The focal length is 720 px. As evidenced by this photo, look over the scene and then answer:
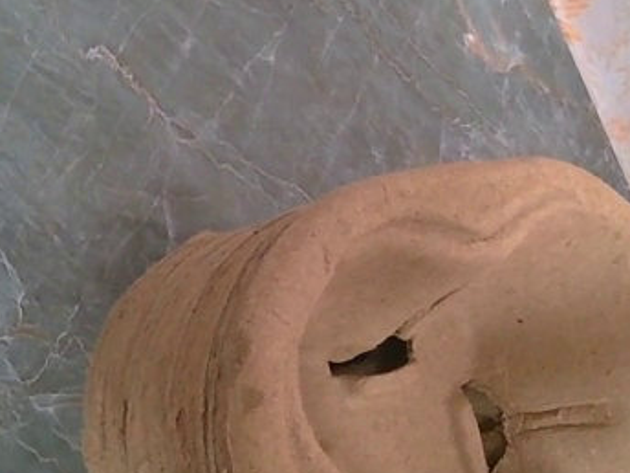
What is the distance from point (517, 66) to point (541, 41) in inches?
0.82

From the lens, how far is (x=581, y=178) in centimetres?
12.2

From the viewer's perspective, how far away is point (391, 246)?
10.1 cm

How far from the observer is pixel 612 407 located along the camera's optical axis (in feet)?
0.436

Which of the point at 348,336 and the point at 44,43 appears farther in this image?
the point at 44,43

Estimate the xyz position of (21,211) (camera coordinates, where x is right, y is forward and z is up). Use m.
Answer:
(-0.069, 0.174, 0.006)

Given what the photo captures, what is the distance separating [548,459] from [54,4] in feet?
0.510

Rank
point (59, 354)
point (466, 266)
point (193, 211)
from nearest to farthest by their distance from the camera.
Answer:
point (466, 266) < point (59, 354) < point (193, 211)

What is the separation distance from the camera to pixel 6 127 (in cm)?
17.3

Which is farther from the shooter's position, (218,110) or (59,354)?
(218,110)

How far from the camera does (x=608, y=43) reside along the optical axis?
328mm

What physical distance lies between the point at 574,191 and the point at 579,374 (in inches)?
1.54

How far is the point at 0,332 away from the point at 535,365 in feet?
0.396

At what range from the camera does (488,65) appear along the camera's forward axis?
28.0cm

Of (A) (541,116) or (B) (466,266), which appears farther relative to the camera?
(A) (541,116)

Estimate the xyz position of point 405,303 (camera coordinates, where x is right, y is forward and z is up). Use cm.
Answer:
(1.5, 12.1, -1.1)

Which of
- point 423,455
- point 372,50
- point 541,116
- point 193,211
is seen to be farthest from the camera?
point 541,116

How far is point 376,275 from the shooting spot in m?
0.108

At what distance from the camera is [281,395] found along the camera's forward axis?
8.4 cm

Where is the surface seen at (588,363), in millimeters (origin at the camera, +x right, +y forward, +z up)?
(53, 135, -24)

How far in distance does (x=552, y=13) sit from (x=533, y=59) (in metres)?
0.025

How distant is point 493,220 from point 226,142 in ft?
0.375

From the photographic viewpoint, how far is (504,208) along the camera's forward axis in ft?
0.361
